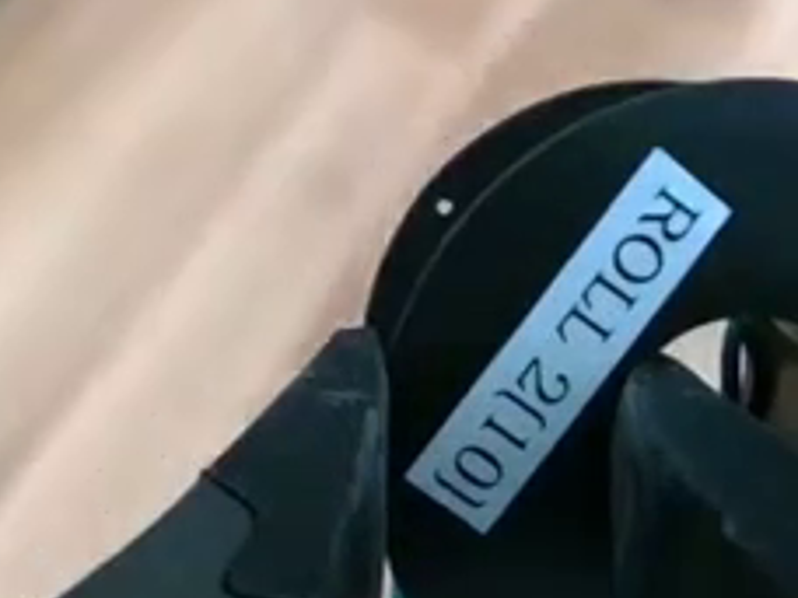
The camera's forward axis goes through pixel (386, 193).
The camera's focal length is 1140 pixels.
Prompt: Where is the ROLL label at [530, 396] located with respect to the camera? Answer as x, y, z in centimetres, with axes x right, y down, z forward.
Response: 1.2, 1.8, 10.2

